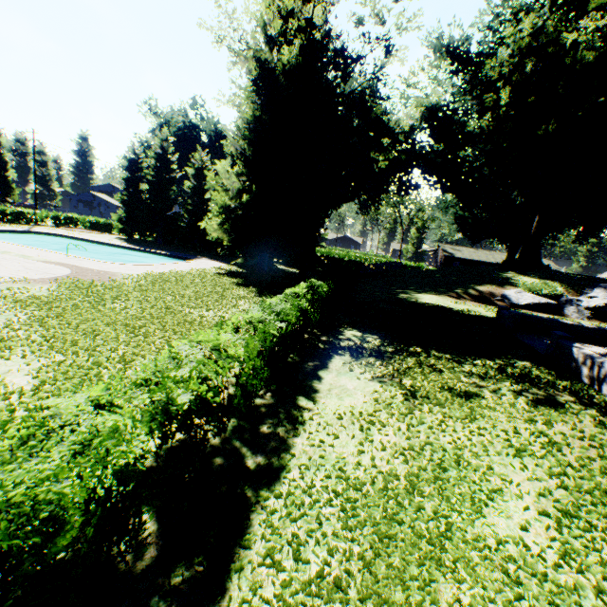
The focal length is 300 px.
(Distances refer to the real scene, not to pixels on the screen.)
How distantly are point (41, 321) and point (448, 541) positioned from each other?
11846 millimetres

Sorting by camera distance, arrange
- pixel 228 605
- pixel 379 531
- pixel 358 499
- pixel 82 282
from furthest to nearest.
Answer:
1. pixel 82 282
2. pixel 358 499
3. pixel 379 531
4. pixel 228 605

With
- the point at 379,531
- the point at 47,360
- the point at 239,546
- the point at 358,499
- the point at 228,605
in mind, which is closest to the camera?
the point at 228,605

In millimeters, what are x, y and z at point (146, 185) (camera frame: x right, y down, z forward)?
(-21463, -16146, 41500)

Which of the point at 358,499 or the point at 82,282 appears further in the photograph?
the point at 82,282

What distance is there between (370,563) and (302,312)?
7.17m

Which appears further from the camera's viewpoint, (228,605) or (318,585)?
(318,585)

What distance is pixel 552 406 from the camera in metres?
7.01

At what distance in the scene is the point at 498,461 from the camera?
17.4 feet

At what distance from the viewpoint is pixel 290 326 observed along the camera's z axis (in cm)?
868

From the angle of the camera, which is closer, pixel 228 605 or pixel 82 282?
pixel 228 605

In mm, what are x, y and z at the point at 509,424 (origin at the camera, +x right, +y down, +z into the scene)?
(4378, 2566, 6441)

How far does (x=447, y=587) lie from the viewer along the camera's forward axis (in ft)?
10.8

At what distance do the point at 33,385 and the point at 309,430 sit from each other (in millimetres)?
5691

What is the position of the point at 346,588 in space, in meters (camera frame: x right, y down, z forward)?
(0.45, 2.99, 3.19)

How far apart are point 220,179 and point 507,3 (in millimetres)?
36386

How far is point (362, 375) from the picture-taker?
8.91 metres

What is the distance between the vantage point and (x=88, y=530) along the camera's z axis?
251 cm

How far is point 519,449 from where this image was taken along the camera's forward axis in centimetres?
539

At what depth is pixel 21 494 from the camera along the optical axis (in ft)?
7.39

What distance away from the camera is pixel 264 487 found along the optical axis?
14.8ft

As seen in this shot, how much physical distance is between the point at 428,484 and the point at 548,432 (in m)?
3.34

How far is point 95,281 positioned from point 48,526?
16.5 m
